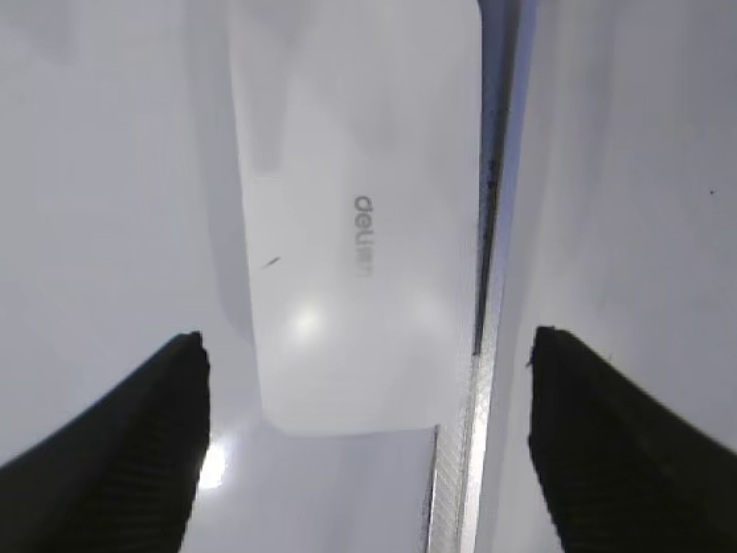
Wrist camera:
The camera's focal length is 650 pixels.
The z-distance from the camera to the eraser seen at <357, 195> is 164 mm.
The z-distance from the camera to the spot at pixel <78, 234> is 196 mm.
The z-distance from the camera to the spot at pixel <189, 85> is 181 mm.
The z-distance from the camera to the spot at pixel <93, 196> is 192 mm.
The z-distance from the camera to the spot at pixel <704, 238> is 217 mm.
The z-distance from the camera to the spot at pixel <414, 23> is 151 mm.
